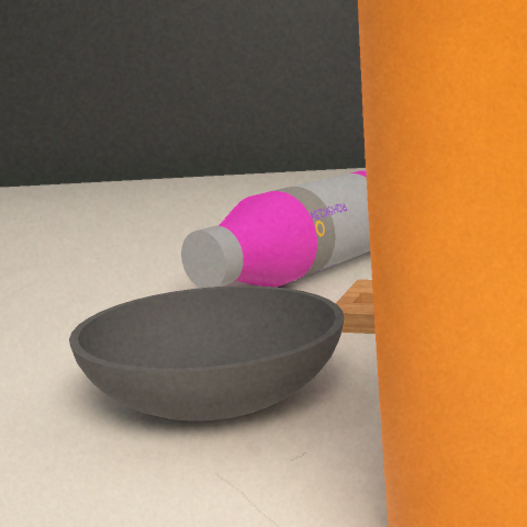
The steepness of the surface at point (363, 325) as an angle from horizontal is 90°.
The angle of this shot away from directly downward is 77°.
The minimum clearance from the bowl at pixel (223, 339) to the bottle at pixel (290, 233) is 52 mm.
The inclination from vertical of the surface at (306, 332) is 36°.
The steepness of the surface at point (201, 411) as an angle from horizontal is 45°.
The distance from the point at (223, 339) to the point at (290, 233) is 101 mm.
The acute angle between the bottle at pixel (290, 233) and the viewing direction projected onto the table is 40°.
